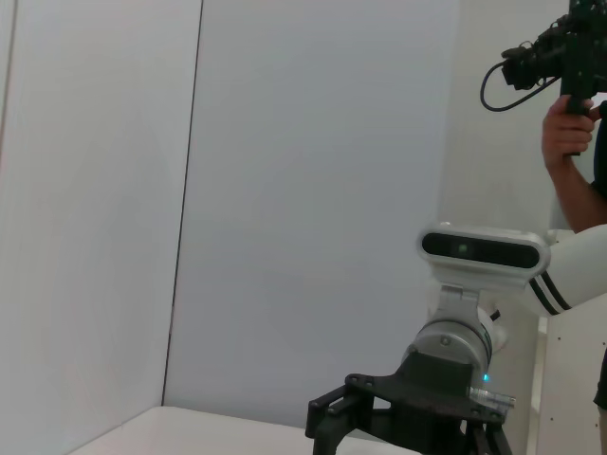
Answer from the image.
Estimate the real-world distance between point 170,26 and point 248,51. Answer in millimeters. Roughly 121 millimeters
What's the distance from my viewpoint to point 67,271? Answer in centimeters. Roughly 61.0 centimeters
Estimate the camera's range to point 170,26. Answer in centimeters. Roughly 76.8 centimeters
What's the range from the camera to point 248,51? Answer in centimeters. Roughly 83.9 centimeters
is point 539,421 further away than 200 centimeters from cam No
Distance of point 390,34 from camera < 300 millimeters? No
